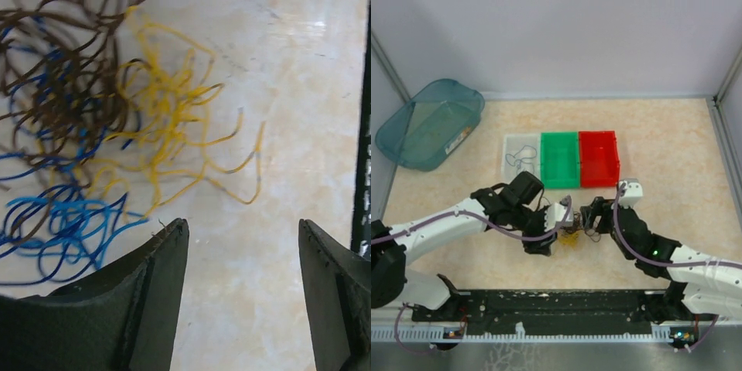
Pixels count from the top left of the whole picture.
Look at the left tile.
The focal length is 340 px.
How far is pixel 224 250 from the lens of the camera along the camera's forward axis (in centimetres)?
23.0

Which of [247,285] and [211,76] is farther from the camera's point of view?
[247,285]

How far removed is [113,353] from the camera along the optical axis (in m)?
0.069

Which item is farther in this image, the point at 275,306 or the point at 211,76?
the point at 275,306

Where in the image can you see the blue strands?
[57, 224]

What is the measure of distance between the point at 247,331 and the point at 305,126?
15.3 centimetres

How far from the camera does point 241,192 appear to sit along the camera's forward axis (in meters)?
0.225

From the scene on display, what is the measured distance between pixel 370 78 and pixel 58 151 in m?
0.210

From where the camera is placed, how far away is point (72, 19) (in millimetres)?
208

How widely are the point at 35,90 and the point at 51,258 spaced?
0.341 ft

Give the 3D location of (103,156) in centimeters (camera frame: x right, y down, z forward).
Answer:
(-5.0, -1.8, 22.0)

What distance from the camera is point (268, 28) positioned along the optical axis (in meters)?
0.209

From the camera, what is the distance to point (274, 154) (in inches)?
8.70

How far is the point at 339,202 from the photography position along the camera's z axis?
227 millimetres

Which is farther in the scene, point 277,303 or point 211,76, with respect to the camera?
point 277,303

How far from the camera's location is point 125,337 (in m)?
0.075

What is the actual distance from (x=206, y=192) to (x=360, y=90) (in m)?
0.128

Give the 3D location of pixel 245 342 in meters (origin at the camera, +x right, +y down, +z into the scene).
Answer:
(0.044, 0.116, 0.241)
